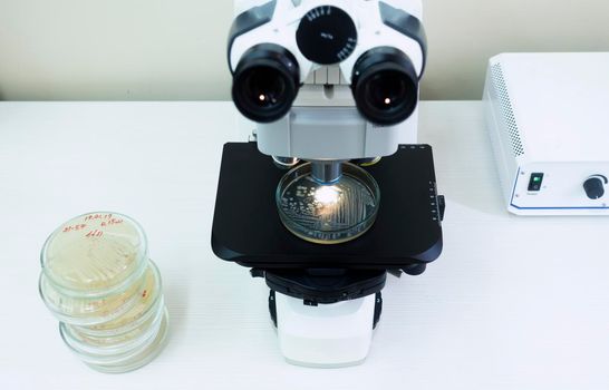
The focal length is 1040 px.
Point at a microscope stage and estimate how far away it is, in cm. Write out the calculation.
Position in the image: (283, 250)
Endpoints: (214, 214), (440, 216)
Apparent size = √((440 − 214)² + (216 − 214)²) = 226 px
Real size ≈ 19.4 cm
Depth = focal length × real size / apparent size = 1040 × 19.4 / 226 = 89.3 cm
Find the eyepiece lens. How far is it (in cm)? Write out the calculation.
Position in the image: (266, 84)
Endpoints: (257, 120), (274, 46)
Apparent size = √((274 − 257)² + (120 − 46)²) = 76 px
Real size ≈ 5.5 cm
Depth = focal length × real size / apparent size = 1040 × 5.5 / 76 = 75.3 cm
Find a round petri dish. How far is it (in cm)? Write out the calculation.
Position in the image: (92, 303)
Endpoints: (47, 305), (139, 299)
Apparent size = √((139 − 47)² + (305 − 299)²) = 92 px
Real size ≈ 8.0 cm
Depth = focal length × real size / apparent size = 1040 × 8.0 / 92 = 90.4 cm
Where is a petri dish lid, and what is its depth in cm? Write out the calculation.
Position in the image: (95, 254)
Endpoints: (42, 267), (146, 242)
Apparent size = √((146 − 42)² + (267 − 242)²) = 107 px
Real size ≈ 9.4 cm
Depth = focal length × real size / apparent size = 1040 × 9.4 / 107 = 91.4 cm
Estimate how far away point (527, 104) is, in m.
1.067
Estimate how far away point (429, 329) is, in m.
0.966
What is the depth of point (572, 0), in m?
1.160
